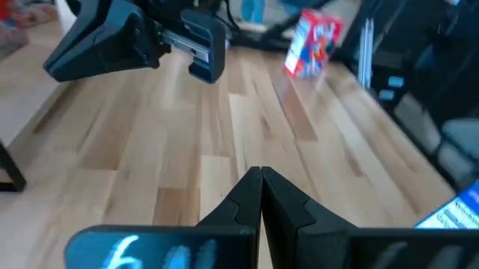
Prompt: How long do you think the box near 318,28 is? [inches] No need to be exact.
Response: 5

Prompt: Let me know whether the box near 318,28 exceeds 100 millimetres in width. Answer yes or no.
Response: no

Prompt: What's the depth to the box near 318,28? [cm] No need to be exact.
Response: 44

